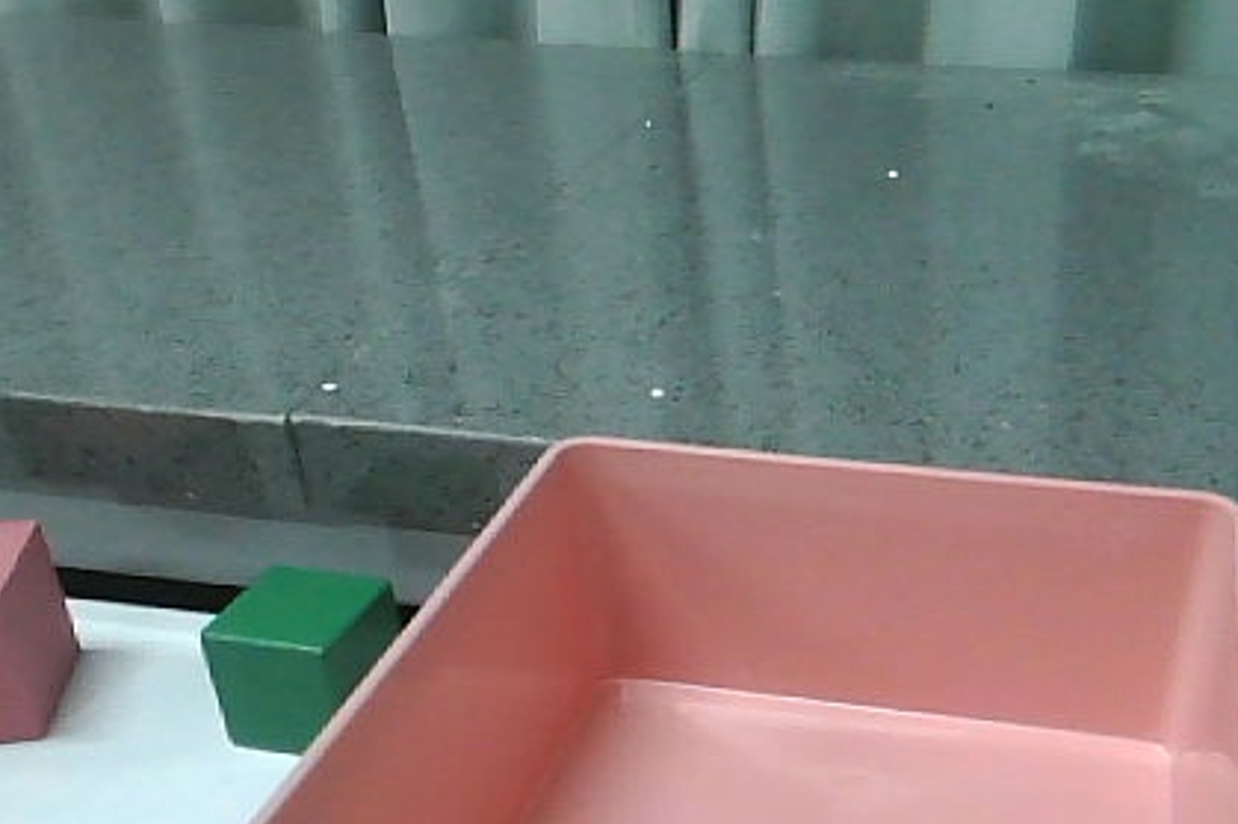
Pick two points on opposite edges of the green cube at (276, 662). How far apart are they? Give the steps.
Actual span: about 6.9 cm
Opposite edges: (225, 727), (346, 575)
Span in pixels = sqrt((346 - 225)^2 + (727 - 575)^2) = 194 px
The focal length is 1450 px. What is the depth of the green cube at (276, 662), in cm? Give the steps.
Distance = focal length * actual span / span in pixels = 1450 * 6.9 / 194 = 51.6 cm
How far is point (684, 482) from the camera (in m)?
0.513
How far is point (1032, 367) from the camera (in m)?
0.600
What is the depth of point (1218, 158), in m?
0.852
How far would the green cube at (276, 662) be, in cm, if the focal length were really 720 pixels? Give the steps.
Distance = focal length * actual span / span in pixels = 720 * 6.9 / 194 = 25.6 cm
